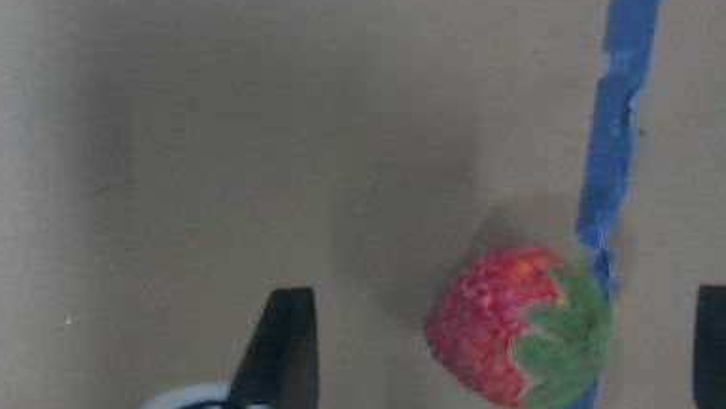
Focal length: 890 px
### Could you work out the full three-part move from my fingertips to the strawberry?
right 0.2 cm; up 0.2 cm; forward 0.1 cm

